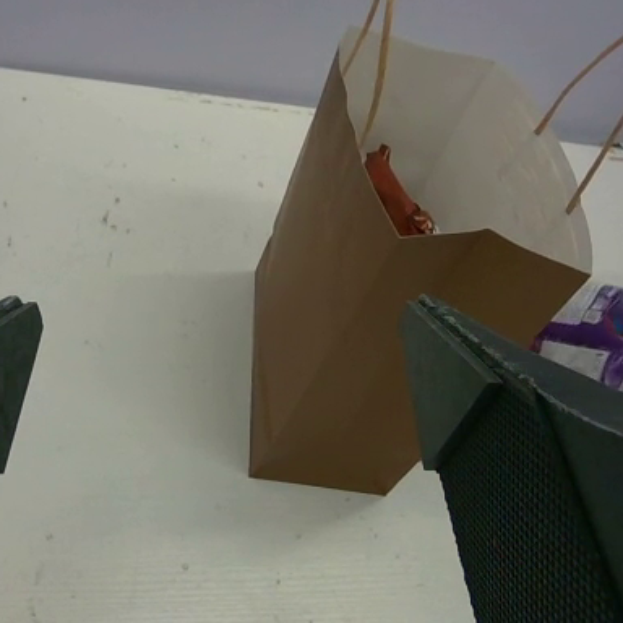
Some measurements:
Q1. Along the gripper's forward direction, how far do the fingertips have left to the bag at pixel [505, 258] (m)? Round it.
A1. 0.12 m.

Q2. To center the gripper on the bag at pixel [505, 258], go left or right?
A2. Right.

